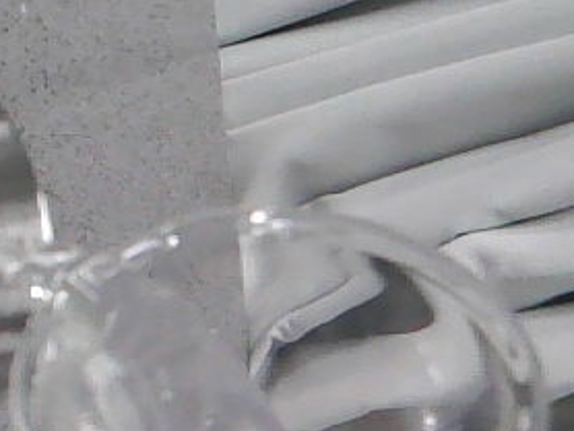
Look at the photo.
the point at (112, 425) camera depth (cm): 12.9
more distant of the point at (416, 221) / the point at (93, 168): point at (416, 221)
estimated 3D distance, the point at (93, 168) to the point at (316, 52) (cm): 18.8
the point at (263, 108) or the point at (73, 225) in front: point at (73, 225)
